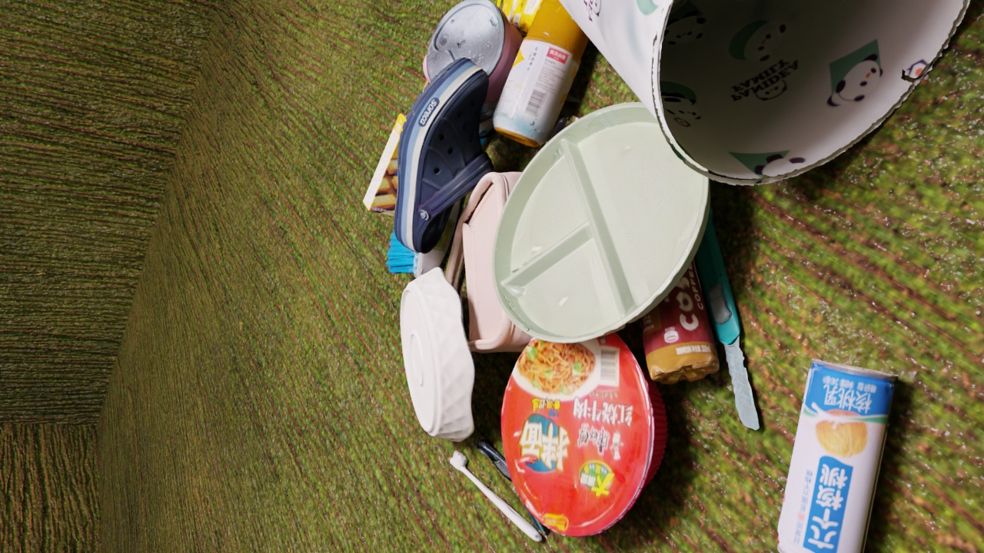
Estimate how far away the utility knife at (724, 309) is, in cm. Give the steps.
Edges: (702, 237), (755, 429)
Physical size across the view ≈ 16.7 cm
Size in pixels = sqrt((755 - 702)^2 + (429 - 237)^2) = 199 px
Focal length ≈ 710 px
Depth = focal length * physical size / size in pixels = 710 * 16.7 / 199 = 59.6 cm
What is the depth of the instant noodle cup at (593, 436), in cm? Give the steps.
Edges: (582, 341), (582, 536)
Physical size across the view ≈ 18.0 cm
Size in pixels = 536 - 341 = 195 px
Depth = focal length * physical size / size in pixels = 710 * 18.0 / 195 = 65.5 cm
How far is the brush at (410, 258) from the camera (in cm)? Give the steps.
Edges: (489, 130), (391, 272)
Physical size across the view ≈ 23.0 cm
Size in pixels = sqrt((489 - 391)^2 + (272 - 130)^2) = 173 px
Depth = focal length * physical size / size in pixels = 710 * 23.0 / 173 = 94.4 cm
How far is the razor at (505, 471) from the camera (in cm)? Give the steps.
Edges: (482, 439), (548, 534)
Physical size across the view ≈ 12.5 cm
Size in pixels = sqrt((548 - 482)^2 + (534 - 439)^2) = 116 px
Depth = focal length * physical size / size in pixels = 710 * 12.5 / 116 = 76.5 cm
